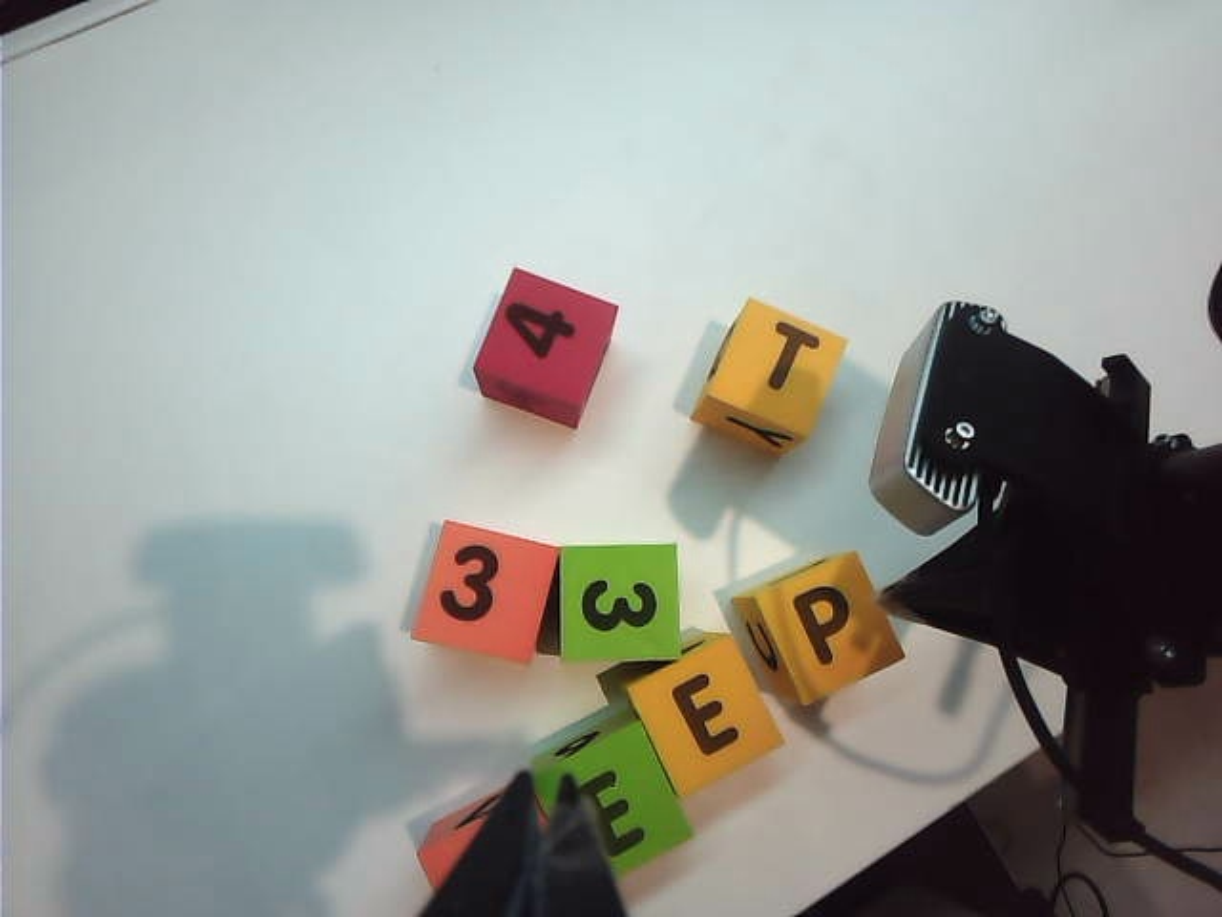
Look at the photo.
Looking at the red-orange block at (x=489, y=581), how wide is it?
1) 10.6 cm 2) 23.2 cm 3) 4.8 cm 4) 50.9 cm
3
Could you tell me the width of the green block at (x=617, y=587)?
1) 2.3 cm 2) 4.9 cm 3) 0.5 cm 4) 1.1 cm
2
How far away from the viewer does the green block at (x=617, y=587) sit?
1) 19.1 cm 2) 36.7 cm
2
